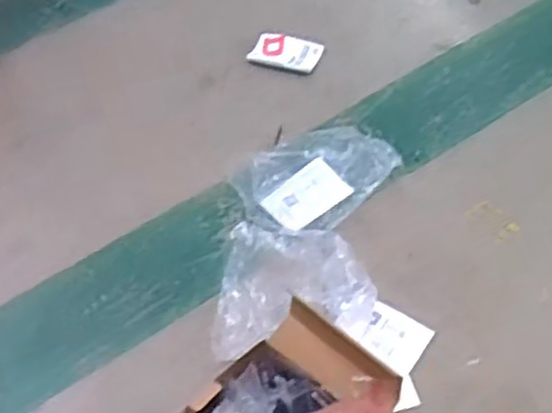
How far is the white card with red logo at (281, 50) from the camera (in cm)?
116.4
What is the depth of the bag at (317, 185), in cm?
98.9
